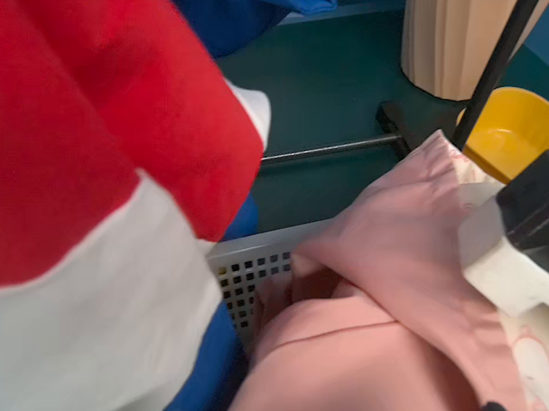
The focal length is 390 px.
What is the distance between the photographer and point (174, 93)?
0.121 metres

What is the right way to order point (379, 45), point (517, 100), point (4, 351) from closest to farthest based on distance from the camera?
point (4, 351)
point (517, 100)
point (379, 45)

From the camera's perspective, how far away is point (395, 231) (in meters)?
0.190

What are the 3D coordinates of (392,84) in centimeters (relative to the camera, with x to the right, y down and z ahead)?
(18.3, -17.4, 57.6)

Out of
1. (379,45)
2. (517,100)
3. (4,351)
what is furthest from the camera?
(379,45)

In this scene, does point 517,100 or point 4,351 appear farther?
point 517,100

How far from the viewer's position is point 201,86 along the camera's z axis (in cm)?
12.8

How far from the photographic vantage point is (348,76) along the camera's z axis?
0.580m

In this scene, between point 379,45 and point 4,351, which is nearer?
point 4,351

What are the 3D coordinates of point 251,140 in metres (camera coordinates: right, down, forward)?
(-0.008, -0.024, 0.154)

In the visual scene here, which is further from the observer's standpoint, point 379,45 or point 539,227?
point 379,45

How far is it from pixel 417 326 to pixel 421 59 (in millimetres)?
482

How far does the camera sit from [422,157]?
0.748 ft

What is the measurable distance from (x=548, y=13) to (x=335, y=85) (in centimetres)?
42.3

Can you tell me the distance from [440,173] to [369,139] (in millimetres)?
302

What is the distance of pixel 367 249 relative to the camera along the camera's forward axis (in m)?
0.188

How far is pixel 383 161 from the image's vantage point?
1.608 ft

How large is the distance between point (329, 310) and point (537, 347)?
8.1 centimetres

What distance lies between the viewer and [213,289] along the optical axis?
0.149 m

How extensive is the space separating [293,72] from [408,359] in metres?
0.491

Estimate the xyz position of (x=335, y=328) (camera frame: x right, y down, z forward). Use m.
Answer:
(0.026, 0.047, 0.161)

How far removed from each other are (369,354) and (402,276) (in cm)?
3.5

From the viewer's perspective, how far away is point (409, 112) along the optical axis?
543 millimetres
